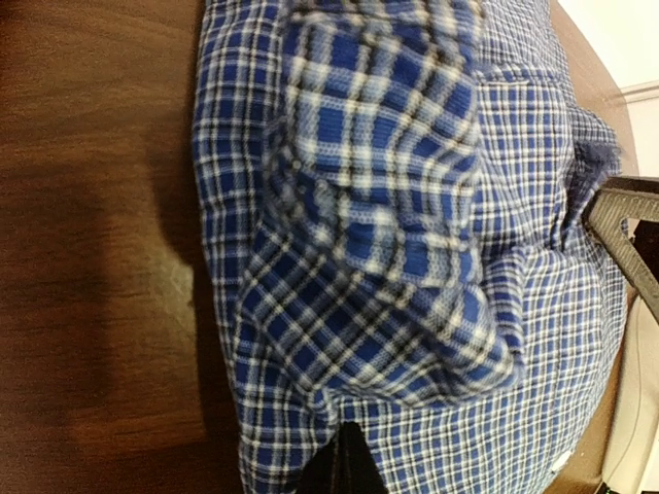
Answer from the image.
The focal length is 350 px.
Input: How far away from the viewer does the spot at (94, 265) sit? Measure in millimeters.
Output: Somewhere near 67 millimetres.
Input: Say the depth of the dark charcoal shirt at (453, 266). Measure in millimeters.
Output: I'd need a view that shows the dark charcoal shirt, and this one doesn't.
Input: distance from camera to the blue shirt at (391, 206)? Measure in millimeters.
Output: The depth is 58 millimetres.
Input: Tell me the distance from the viewpoint to the spot at (543, 464). Measure in millimeters.
Output: Roughly 117 millimetres from the viewpoint.
